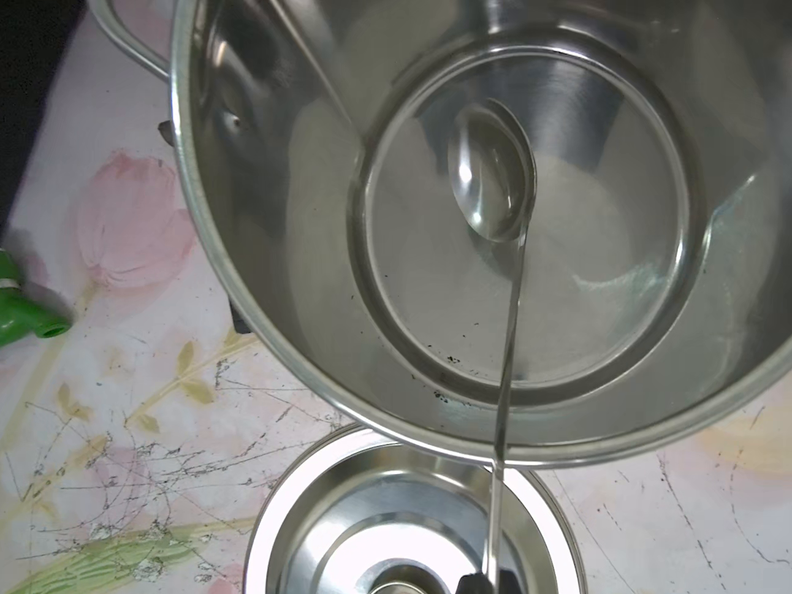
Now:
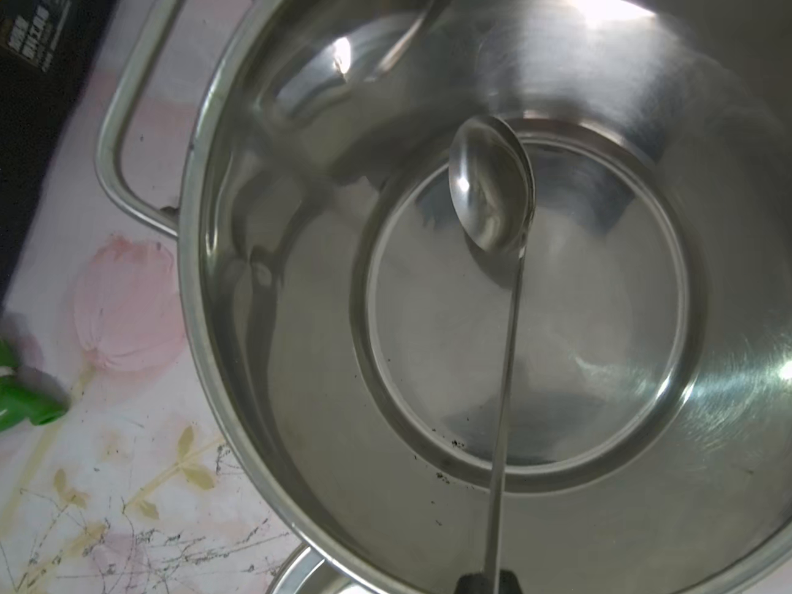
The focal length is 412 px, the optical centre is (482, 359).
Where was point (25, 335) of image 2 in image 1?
[30, 252]
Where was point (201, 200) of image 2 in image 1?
[193, 34]
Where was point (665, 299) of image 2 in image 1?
[664, 215]
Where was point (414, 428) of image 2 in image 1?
[410, 344]
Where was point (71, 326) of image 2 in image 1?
[74, 243]
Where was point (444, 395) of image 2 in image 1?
[440, 311]
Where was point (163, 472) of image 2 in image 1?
[164, 387]
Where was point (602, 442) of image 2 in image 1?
[598, 358]
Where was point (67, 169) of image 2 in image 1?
[71, 86]
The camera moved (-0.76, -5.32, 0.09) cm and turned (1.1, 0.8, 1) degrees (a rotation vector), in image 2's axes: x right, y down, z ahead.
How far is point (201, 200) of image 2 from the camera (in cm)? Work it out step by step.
Match in image 1: (193, 34)
Lens distortion: small, but non-square pixels can throw off triangulation
Depth by eye ≈ 15.4 cm
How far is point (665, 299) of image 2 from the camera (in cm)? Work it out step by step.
Match in image 1: (664, 215)
Lens distortion: small, but non-square pixels can throw off triangulation
Depth by eye ≈ 30.0 cm
